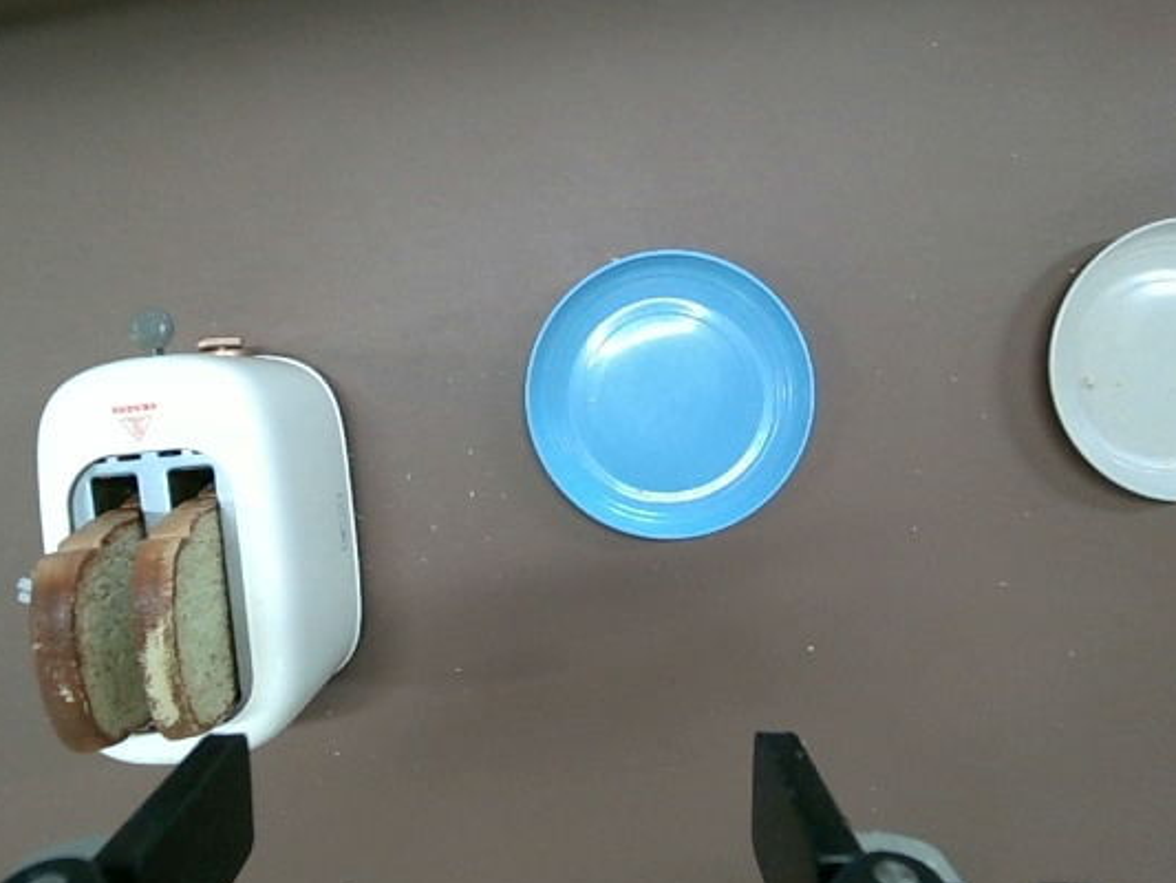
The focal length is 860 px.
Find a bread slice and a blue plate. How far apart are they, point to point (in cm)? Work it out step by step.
Bread slice: at (78, 616), depth: about 38.5 cm
Blue plate: at (671, 387), depth: about 60.3 cm
Gap in the image plane: about 31.9 cm
Depth gap = 60.3 - 38.5 = 21.8 cm
Straight-line distance = sqrt(gap in the image plane^2 + depth gap^2) = sqrt(31.9^2 + 21.8^2) = 38.6 cm
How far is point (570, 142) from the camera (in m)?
0.60
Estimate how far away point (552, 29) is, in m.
0.60
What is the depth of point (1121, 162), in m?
0.60
